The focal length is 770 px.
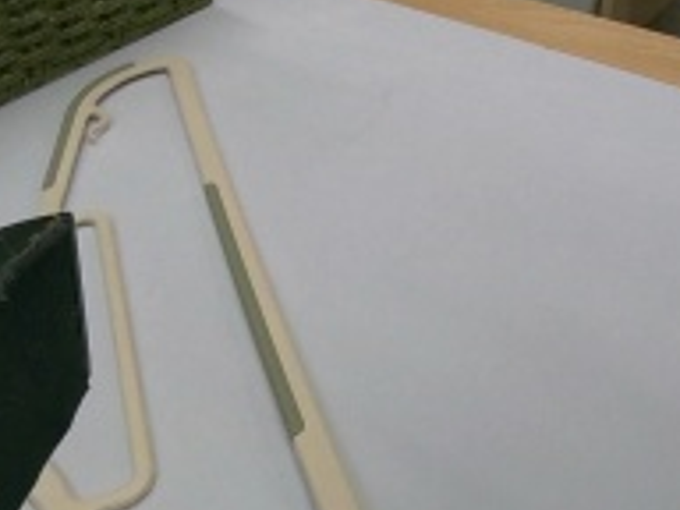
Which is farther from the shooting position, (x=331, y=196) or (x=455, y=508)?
(x=331, y=196)

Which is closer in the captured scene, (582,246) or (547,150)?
(582,246)

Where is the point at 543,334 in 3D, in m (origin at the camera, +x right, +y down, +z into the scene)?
(0.076, 0.029, 0.288)

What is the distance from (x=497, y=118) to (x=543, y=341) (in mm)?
150

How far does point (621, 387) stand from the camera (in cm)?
26.9

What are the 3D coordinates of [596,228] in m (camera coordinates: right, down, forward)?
(0.110, -0.012, 0.329)

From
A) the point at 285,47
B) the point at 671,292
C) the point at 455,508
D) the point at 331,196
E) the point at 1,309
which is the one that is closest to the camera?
the point at 1,309

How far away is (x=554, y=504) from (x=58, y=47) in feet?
1.197

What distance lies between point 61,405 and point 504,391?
0.666 ft

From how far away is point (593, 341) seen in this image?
284 millimetres

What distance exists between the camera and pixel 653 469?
9.65 inches

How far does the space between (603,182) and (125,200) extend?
0.732 feet

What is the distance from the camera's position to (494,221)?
1.104 ft

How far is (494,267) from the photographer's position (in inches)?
12.43

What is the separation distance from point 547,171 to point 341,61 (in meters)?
0.151

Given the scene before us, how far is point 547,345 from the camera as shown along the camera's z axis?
0.933ft

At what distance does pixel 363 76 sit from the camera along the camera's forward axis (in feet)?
1.421

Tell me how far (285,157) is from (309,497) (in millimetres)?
183

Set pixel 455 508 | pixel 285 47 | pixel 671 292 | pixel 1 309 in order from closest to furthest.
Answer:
pixel 1 309
pixel 455 508
pixel 671 292
pixel 285 47

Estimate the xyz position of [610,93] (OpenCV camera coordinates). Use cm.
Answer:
(14.5, -8.7, 40.5)

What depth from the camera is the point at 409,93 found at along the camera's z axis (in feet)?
1.370

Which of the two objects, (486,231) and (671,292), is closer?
(671,292)

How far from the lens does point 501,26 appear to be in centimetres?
50.8
